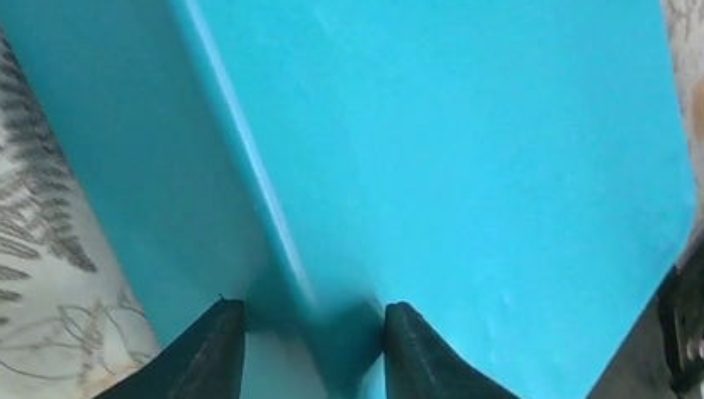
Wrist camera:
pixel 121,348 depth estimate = 173 millimeters.
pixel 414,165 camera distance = 153 millimeters.
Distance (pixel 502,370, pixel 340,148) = 74 millimeters.
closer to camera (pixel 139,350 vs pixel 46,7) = Pixel 46,7.
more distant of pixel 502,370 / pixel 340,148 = Pixel 502,370.
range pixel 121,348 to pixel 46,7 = 81 millimeters.
